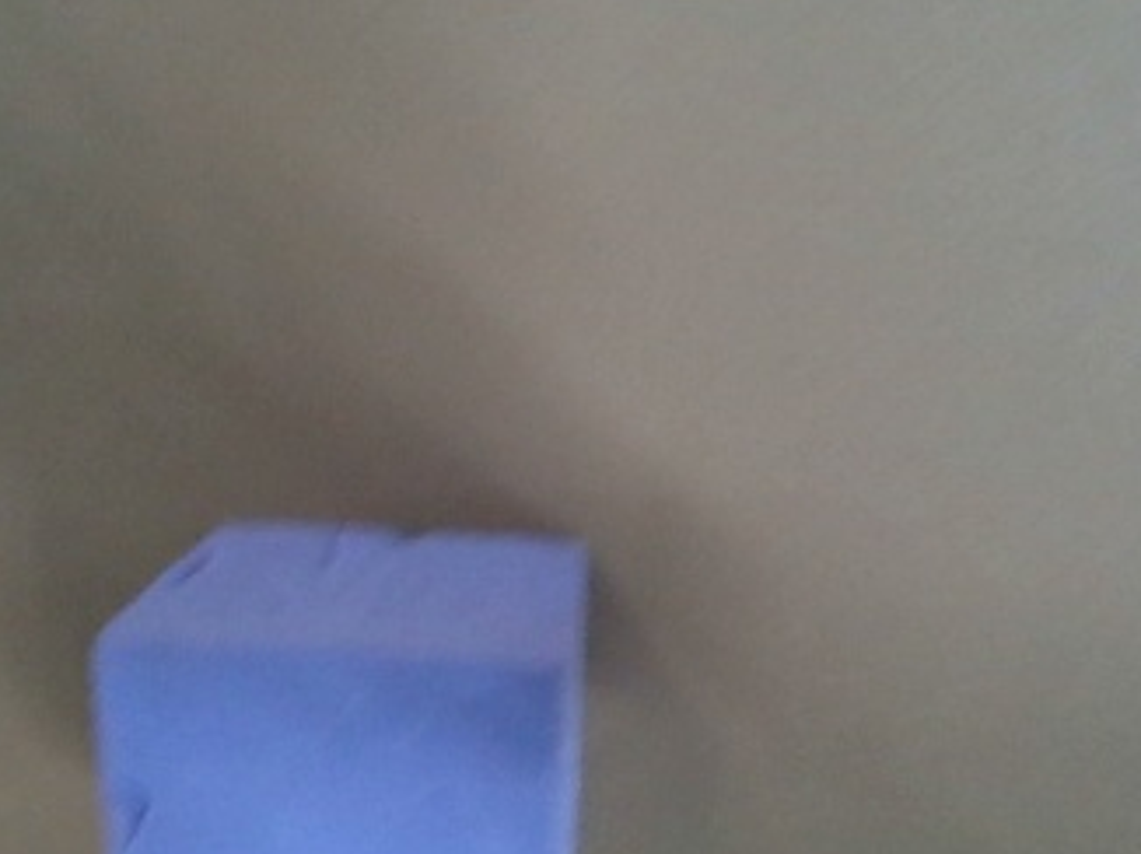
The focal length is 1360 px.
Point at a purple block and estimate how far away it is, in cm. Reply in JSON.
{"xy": [334, 701], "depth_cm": 16.5}
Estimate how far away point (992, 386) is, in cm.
20.3
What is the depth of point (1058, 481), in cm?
20.6
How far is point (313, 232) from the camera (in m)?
0.211
